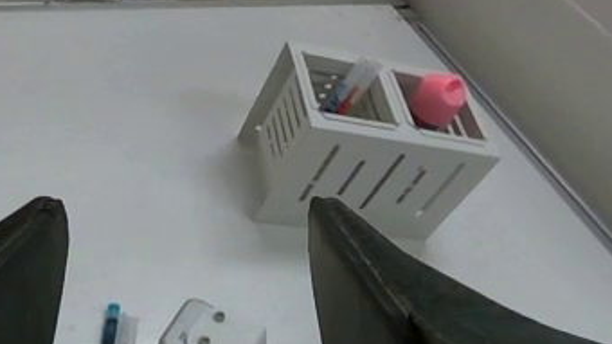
- Does the left side of the frame lie nearer to the pink cap near x=438, y=99 than the right side does?
- no
- Compared with the left side of the image, does the right side show less or more of the pink cap near x=438, y=99?
- more
